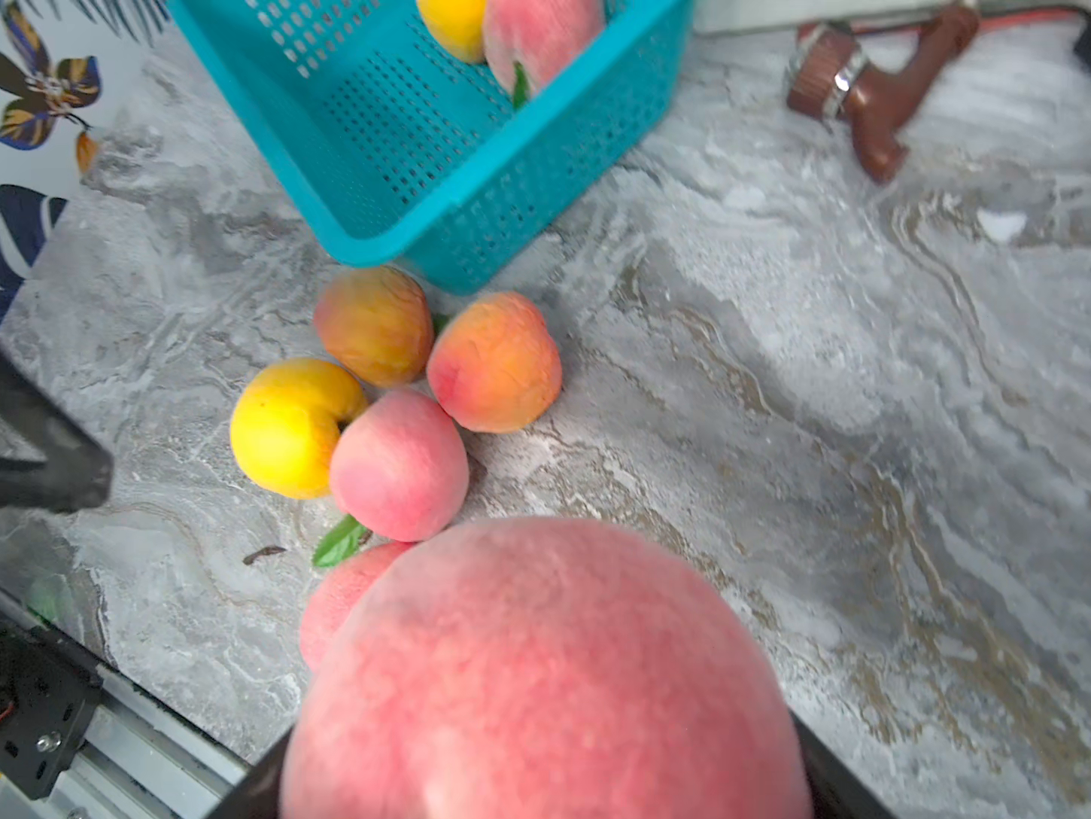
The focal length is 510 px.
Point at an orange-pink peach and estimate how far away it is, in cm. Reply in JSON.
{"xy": [469, 760], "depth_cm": 6.3}
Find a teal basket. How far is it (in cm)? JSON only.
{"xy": [354, 95], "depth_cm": 44.1}
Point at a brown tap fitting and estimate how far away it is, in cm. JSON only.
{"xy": [836, 86], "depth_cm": 28.4}
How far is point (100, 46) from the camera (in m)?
0.578
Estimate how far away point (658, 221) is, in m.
0.325
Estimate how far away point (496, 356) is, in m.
0.259
